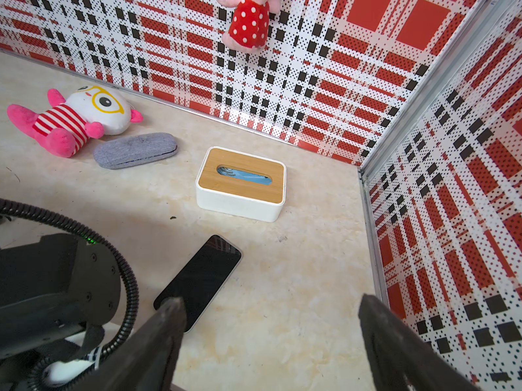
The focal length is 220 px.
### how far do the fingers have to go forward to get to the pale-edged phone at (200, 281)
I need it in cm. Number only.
20

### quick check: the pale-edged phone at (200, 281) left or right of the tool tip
left

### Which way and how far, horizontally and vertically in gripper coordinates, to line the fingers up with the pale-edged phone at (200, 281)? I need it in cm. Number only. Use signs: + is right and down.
-12, 20

